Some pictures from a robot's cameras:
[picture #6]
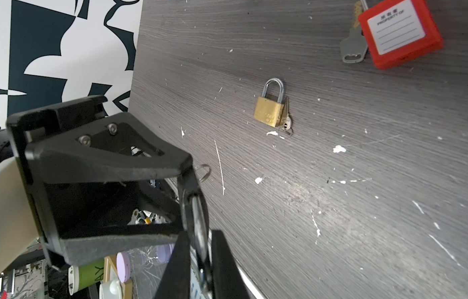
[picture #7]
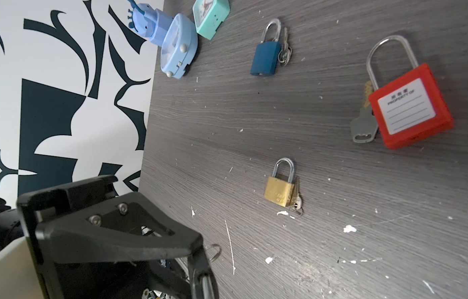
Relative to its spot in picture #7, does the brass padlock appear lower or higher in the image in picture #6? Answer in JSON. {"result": "higher"}
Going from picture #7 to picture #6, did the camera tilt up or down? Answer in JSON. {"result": "down"}
